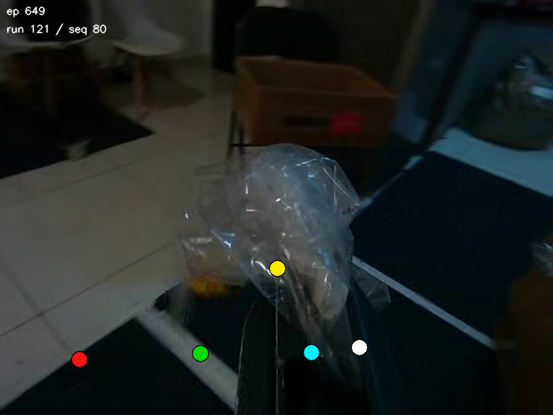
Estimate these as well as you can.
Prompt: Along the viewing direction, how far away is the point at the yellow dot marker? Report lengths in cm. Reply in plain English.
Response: The point at the yellow dot marker sits 8.5 centimeters from the camera.

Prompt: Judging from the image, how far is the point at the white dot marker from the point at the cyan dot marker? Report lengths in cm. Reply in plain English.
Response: In the real scene, the point at the white dot marker and the point at the cyan dot marker are separated by 1.0 centimeters, point to point.

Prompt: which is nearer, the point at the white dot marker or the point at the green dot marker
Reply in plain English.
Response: The nearer to the camera, of the point at the white dot marker and the point at the green dot marker, is the point at the white dot marker.

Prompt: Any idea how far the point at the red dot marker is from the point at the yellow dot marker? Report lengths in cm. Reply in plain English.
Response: The distance of the point at the red dot marker from the point at the yellow dot marker is about 102.6 centimeters.

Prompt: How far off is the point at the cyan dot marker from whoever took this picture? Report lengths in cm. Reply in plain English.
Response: From the lens, the point at the cyan dot marker is about 7.2 centimeters away.

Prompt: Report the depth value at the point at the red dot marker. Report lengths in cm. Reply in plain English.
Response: In this image, the depth of the point at the red dot marker is roughly 89.1 centimeters.

